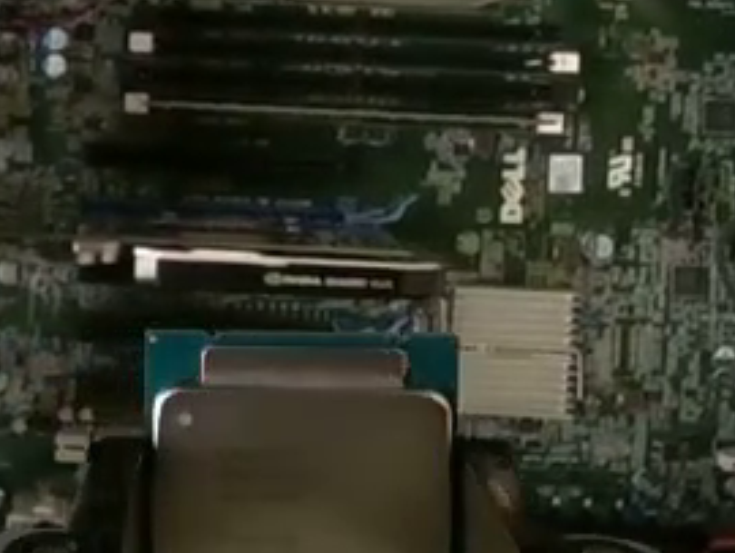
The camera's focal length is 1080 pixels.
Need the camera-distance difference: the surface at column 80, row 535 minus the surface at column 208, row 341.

That's about -42 mm.

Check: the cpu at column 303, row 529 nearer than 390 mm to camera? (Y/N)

Y

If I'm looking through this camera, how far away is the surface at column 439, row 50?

Depth: 376 mm.

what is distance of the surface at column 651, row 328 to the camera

401 mm or so.

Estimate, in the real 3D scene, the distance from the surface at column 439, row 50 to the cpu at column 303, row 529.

approx 247 mm

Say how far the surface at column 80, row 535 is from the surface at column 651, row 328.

Around 310 mm.

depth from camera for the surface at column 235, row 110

369 mm, roughly.

